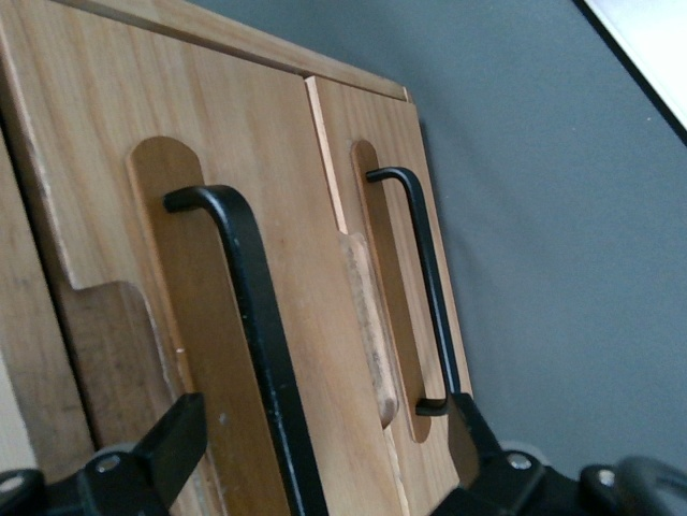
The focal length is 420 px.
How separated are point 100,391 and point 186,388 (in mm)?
27

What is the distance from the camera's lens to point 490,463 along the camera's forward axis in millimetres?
98

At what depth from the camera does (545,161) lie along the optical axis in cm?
33.2

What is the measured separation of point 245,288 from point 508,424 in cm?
35.6

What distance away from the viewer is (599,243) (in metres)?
0.32

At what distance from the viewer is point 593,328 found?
340mm

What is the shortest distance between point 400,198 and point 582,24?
0.18m

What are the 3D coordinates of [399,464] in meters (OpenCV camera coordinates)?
(0.034, 0.134, 0.268)

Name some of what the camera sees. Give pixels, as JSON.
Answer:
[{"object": "long black wire handle", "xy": [252, 321]}]

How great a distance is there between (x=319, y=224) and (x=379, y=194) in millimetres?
66

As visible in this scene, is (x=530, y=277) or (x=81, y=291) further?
(x=530, y=277)

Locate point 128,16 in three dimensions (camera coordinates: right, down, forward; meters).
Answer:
(-0.080, -0.088, 0.149)

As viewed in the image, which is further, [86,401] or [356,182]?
[356,182]

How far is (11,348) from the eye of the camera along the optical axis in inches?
4.27

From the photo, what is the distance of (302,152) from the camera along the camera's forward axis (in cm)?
22.5

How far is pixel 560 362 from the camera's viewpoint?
1.179ft

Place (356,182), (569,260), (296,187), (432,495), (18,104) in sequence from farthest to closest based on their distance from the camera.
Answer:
1. (569,260)
2. (432,495)
3. (356,182)
4. (296,187)
5. (18,104)

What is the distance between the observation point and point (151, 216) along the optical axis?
142 mm
